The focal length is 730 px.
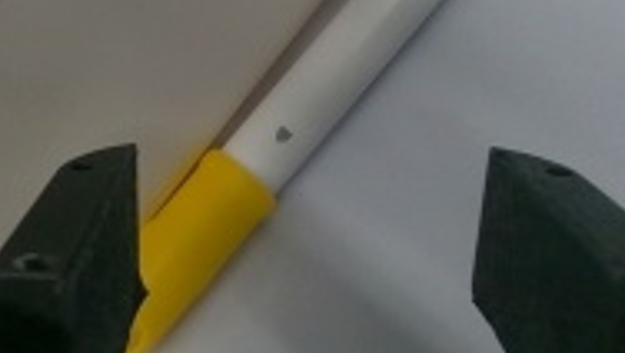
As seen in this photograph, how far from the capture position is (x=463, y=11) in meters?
0.159

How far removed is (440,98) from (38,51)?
87 millimetres

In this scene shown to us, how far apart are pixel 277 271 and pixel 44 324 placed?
0.085 m

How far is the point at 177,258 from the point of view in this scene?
0.138 meters

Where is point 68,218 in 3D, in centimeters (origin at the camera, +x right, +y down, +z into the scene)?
(-2.6, 0.4, 7.4)

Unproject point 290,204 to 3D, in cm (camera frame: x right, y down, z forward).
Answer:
(-0.5, 0.6, 15.1)

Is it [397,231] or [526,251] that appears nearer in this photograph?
[526,251]

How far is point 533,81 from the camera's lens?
150 millimetres

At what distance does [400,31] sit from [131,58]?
6.6 centimetres

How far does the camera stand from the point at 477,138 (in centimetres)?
14.8

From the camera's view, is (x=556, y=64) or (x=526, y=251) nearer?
(x=526, y=251)

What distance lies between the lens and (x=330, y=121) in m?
0.149

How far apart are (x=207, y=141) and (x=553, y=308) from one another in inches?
3.13

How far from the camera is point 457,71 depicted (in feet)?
0.505

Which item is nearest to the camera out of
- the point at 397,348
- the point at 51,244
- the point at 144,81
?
the point at 51,244

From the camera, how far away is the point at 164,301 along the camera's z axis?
0.138 m

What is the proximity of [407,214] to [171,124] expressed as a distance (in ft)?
0.164

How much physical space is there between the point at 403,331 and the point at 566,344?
0.195ft

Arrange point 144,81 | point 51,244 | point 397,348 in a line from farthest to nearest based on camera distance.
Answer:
1. point 397,348
2. point 144,81
3. point 51,244

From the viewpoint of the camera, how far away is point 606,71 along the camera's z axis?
0.485ft

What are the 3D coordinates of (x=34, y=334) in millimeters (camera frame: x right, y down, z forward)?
(-25, 14, 64)

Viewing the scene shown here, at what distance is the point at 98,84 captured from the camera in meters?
0.107

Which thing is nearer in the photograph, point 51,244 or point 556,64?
point 51,244
